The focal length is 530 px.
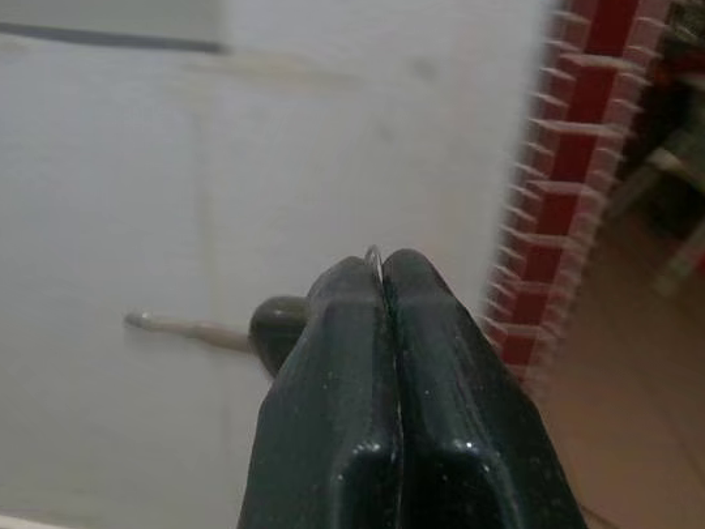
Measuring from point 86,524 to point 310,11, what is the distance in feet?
2.753

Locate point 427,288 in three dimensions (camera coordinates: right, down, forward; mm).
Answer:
(11, 3, 80)

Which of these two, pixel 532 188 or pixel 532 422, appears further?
pixel 532 188

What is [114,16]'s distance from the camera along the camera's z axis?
0.400 metres

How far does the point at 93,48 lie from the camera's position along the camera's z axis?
1.367 feet

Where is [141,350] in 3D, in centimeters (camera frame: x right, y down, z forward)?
(-24.4, 9.9, 59.9)

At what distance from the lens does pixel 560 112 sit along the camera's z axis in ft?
1.234

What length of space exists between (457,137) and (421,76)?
2.25 inches

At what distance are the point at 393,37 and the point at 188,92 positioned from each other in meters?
0.174

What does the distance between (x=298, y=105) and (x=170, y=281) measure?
0.776ft

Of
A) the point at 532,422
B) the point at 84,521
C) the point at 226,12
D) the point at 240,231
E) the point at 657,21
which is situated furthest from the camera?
the point at 84,521

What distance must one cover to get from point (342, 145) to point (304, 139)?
1.28 inches

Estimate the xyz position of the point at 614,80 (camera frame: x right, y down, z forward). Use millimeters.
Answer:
(178, -125, 358)

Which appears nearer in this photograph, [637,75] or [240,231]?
[637,75]

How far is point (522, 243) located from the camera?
0.435 metres

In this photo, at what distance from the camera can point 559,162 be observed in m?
0.392

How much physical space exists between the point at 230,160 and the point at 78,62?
148 millimetres

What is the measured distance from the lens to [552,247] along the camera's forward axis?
425 millimetres

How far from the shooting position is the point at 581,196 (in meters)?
0.399

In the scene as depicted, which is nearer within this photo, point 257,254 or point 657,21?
point 657,21

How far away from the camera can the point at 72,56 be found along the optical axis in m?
0.422

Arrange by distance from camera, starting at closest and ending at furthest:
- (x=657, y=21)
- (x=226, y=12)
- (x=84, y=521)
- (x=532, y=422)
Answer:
1. (x=532, y=422)
2. (x=657, y=21)
3. (x=226, y=12)
4. (x=84, y=521)

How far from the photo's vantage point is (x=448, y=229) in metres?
0.462
